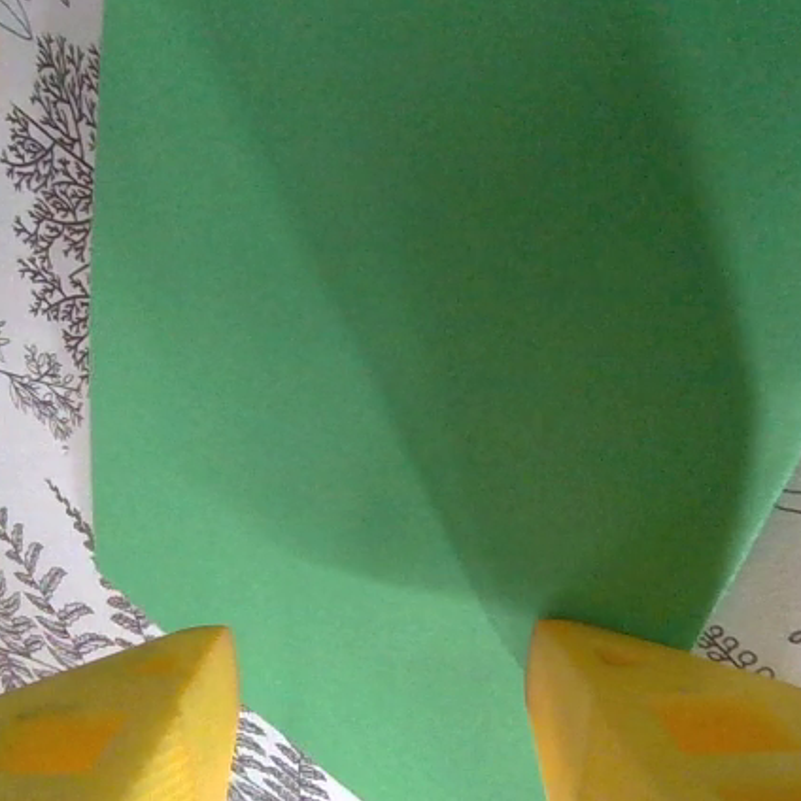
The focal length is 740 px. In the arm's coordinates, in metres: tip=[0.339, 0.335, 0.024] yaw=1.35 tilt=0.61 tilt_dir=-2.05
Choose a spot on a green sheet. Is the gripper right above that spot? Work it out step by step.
Green sheet: at (505, 231)
Going straight down, the gripper lands at: (426, 619)
Gap right in the picture: about 0.011 m
Gap up in the picture: about 0.053 m
Picture right, in the arm's axes = (cos(yaw), sin(yaw)) = (cos(1.35), sin(1.35)) = (0.219, 0.976)
Picture up, in the arm's axes = (-sin(yaw), cos(yaw)) = (-0.976, 0.219)
Move = gap right * picture right + gap up * picture up = 0.011 * (0.219, 0.976) + 0.053 * (-0.976, 0.219) = (-0.049, 0.022) m
Goal = tip + move = (0.339, 0.335) + (-0.049, 0.022) = (0.290, 0.357) m
Length of the move = sqrt((-0.049)^2 + 0.022^2) = 0.054 m
Lined up (within 0.02 m)? 0.054 >= 0.02, so no
